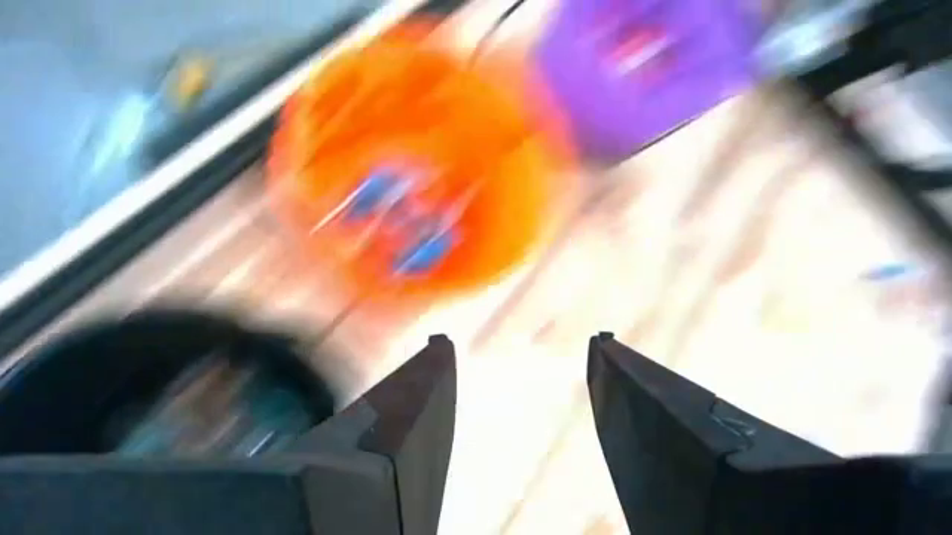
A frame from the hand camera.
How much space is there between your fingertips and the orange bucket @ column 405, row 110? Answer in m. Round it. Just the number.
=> 0.32
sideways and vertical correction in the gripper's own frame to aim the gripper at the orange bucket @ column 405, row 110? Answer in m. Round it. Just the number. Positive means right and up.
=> -0.07, 0.05
